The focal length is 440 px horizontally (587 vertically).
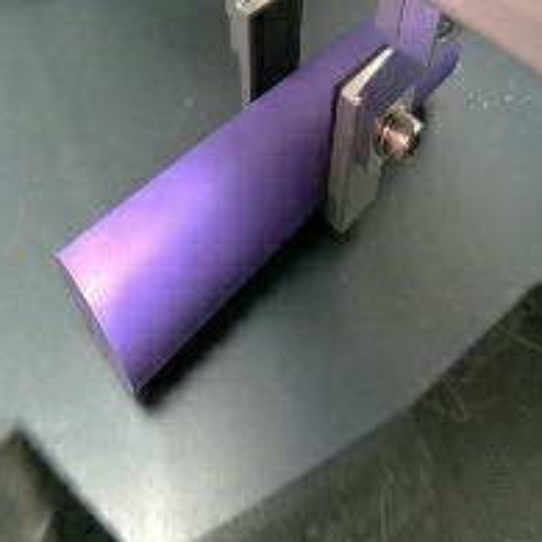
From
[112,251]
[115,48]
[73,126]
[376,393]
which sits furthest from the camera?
[115,48]

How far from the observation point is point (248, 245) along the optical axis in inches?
4.60

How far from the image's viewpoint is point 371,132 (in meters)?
0.113

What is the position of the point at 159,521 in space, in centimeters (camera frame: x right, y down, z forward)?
(-2.7, 4.5, 10.7)

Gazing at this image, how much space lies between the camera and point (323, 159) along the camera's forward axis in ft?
0.424

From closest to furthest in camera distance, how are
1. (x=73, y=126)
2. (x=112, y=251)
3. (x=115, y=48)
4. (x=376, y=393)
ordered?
(x=112, y=251), (x=376, y=393), (x=73, y=126), (x=115, y=48)

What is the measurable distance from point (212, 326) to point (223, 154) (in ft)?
0.128

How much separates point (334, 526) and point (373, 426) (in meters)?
0.026

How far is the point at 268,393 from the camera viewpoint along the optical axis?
0.122 metres

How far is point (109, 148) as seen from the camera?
161 millimetres

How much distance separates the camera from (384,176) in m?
0.161

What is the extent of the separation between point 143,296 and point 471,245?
11.1 centimetres

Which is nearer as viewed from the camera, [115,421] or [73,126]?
[115,421]

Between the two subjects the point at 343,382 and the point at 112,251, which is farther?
the point at 343,382

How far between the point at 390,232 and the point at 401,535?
7.5 centimetres

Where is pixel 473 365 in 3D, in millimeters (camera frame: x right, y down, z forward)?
(50, 17, 106)

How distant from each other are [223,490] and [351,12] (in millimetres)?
176

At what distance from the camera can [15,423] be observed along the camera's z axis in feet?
0.379

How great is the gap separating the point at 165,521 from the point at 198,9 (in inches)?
6.67

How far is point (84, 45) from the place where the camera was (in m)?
0.187

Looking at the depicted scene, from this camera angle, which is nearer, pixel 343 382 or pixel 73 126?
pixel 343 382

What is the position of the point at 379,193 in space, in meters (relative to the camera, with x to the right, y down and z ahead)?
(0.040, -0.021, 0.158)

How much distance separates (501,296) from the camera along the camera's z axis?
14.1 cm
